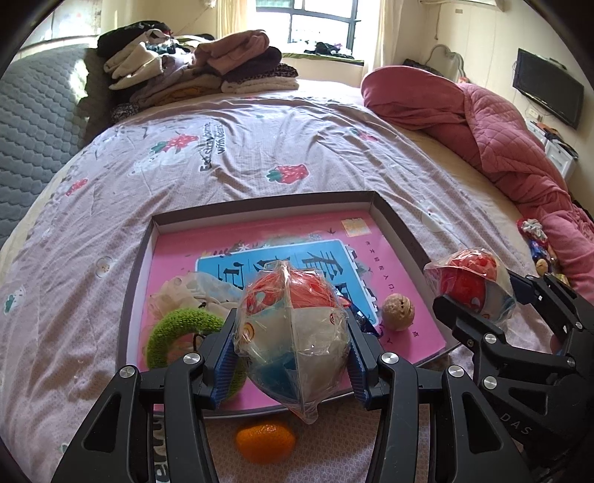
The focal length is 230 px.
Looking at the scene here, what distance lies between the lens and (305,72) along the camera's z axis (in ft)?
6.67

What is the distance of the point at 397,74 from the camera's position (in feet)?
1.80

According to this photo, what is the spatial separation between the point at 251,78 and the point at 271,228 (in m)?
0.99

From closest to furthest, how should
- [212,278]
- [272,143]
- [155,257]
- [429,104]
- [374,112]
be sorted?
[212,278] → [155,257] → [272,143] → [429,104] → [374,112]

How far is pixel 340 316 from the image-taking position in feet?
0.30

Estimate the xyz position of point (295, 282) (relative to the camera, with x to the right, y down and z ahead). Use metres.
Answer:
(0.001, 0.011, 0.092)

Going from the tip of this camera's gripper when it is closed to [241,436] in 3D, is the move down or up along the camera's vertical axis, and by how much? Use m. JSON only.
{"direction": "down", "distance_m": 0.081}

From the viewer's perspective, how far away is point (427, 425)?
0.13m

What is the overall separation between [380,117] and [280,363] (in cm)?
83.6

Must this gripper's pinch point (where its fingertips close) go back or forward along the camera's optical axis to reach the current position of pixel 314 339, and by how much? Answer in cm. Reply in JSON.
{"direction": "back", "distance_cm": 5.1}

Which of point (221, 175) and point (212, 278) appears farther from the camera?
point (221, 175)

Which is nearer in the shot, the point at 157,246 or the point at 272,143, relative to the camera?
the point at 157,246

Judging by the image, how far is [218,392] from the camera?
0.227 feet

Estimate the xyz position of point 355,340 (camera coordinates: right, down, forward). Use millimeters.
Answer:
(26, 36, 89)

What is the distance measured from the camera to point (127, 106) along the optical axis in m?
0.73

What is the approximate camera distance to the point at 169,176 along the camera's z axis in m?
0.34

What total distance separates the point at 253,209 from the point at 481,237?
370 millimetres

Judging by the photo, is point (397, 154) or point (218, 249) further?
point (397, 154)

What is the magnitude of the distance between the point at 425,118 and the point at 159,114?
2.968 feet

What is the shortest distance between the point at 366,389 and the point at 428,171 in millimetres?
480

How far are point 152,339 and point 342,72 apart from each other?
3.03 m

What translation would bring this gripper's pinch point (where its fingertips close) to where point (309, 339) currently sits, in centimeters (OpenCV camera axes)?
(0.6, -0.5, -5.2)

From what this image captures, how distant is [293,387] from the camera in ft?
0.24

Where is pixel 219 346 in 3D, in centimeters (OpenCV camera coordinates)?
(-3.0, 3.7, 8.4)

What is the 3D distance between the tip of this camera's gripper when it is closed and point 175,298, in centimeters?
9.1

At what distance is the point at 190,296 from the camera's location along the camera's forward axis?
161mm

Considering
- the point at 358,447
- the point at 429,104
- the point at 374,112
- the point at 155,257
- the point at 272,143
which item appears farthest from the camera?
the point at 374,112
